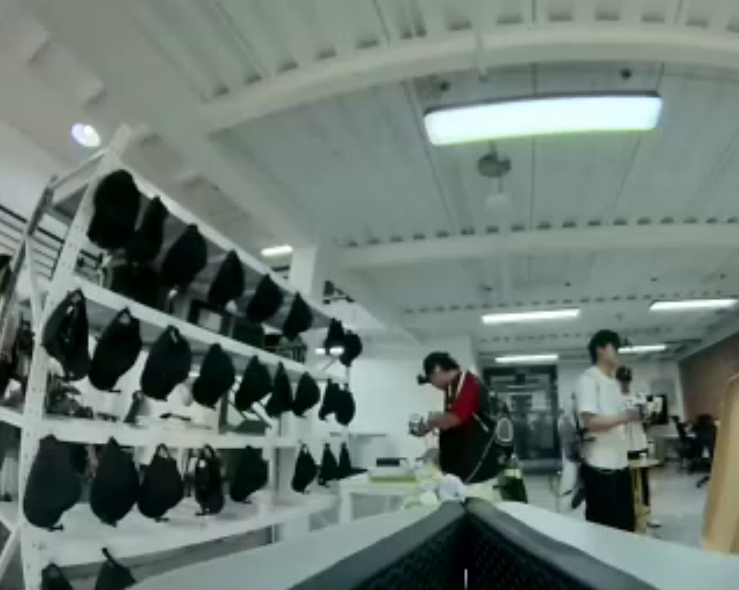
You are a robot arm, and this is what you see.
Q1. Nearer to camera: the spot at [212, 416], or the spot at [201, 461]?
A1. the spot at [201, 461]

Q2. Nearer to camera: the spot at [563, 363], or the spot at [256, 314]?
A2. the spot at [256, 314]

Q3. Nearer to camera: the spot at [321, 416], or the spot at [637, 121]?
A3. the spot at [637, 121]

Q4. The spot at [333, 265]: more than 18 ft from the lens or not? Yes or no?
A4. no

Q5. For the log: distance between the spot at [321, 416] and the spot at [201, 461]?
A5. about 3.1 ft

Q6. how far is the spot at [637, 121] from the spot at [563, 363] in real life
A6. about 14.2 ft

